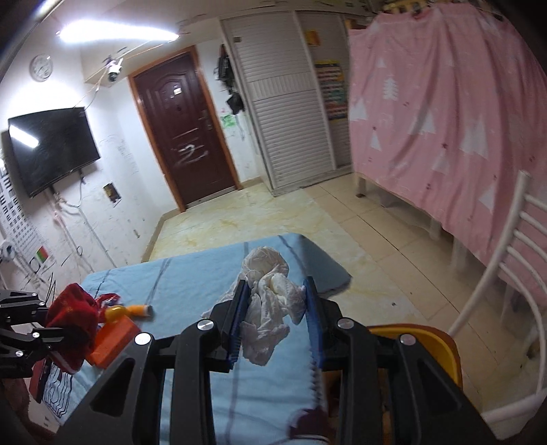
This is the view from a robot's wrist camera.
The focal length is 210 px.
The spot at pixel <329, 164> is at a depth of 2208 mm.
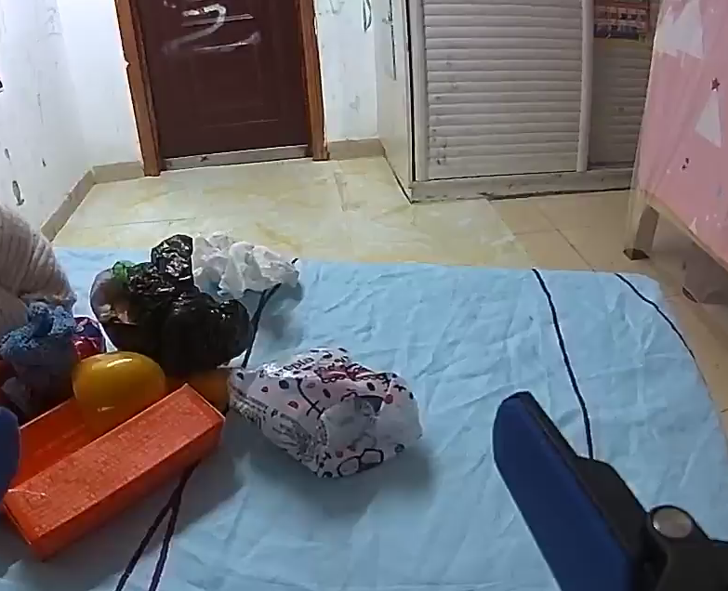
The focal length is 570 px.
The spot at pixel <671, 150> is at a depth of 1544 mm.
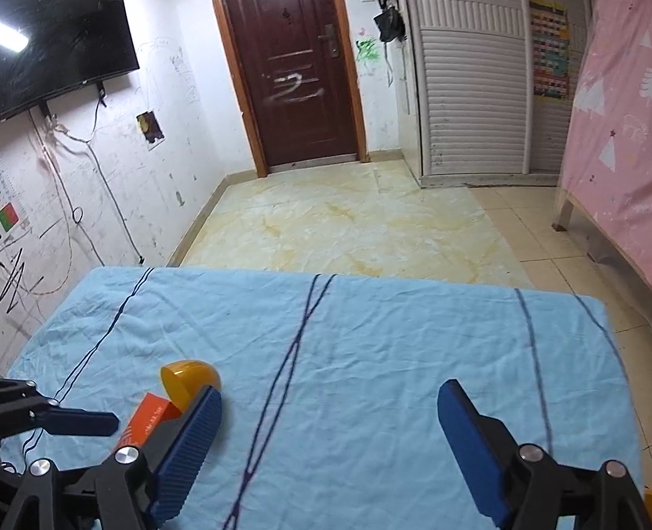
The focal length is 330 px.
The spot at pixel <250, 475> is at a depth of 154 mm.
